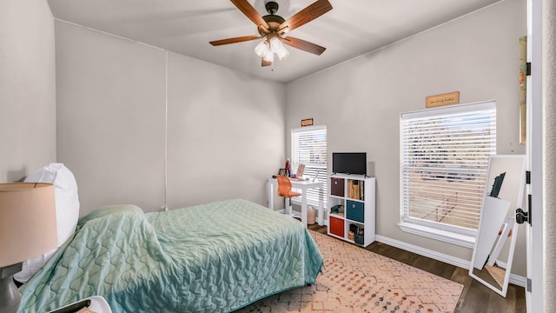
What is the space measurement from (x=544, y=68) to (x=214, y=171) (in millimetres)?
3623

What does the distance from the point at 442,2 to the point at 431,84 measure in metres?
0.86

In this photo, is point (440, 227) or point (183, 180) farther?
point (183, 180)

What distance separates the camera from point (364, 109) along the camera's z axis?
3297 millimetres

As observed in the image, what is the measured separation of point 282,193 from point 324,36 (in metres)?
2.39

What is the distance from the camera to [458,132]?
2.50 metres

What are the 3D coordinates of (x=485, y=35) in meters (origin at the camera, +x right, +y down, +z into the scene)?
(2.17, -1.27, 2.25)

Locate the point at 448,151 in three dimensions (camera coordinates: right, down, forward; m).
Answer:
(2.04, -0.06, 2.57)

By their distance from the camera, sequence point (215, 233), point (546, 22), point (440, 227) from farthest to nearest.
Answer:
1. point (440, 227)
2. point (215, 233)
3. point (546, 22)

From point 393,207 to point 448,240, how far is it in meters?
0.67

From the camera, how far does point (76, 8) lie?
2.25 metres

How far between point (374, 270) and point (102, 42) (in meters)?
4.28

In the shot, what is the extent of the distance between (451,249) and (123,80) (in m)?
4.61

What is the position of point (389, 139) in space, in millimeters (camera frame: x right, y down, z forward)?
(1568, -238, 3018)

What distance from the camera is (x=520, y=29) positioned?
2055 mm

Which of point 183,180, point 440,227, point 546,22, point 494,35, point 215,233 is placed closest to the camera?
point 546,22

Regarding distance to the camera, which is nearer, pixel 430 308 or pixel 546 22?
pixel 546 22

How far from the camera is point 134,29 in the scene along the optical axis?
266 cm

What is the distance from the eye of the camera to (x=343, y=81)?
3547 millimetres

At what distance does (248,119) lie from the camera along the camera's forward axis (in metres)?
4.09

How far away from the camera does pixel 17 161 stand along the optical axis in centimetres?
143

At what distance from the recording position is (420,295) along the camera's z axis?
6.61 ft

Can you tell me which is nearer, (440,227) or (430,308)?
(430,308)
